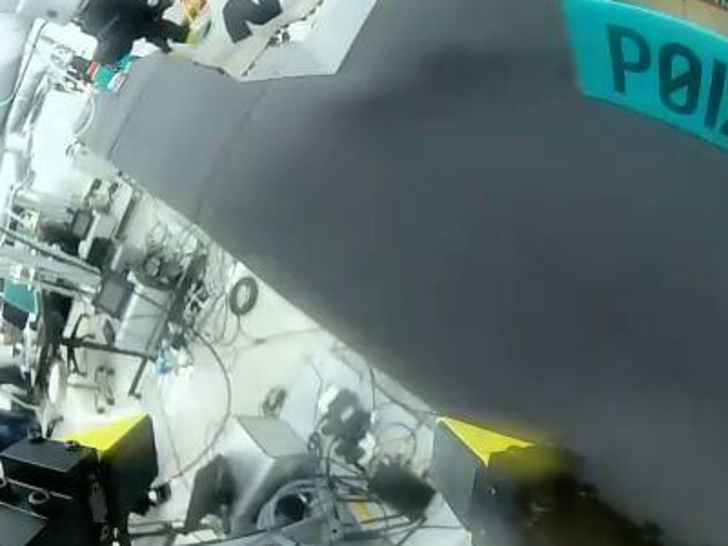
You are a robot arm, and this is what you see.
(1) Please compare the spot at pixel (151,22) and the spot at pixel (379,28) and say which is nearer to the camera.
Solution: the spot at pixel (151,22)
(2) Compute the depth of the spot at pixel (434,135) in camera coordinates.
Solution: 19.8 inches
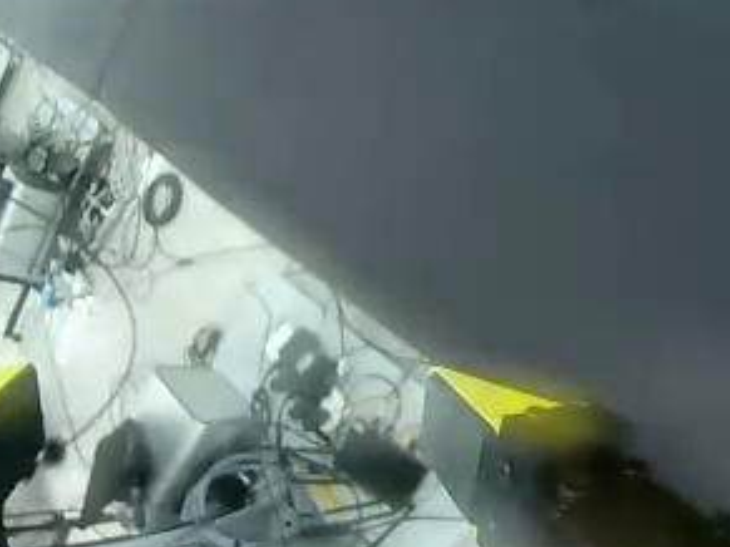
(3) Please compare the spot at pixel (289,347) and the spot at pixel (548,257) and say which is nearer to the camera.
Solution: the spot at pixel (548,257)
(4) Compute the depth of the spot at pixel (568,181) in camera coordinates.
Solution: 15.3 inches
